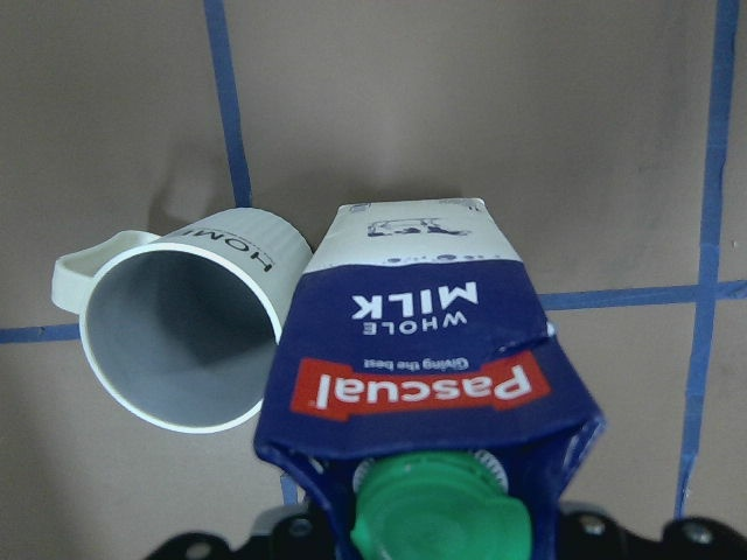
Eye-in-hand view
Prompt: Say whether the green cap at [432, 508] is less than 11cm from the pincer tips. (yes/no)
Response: yes

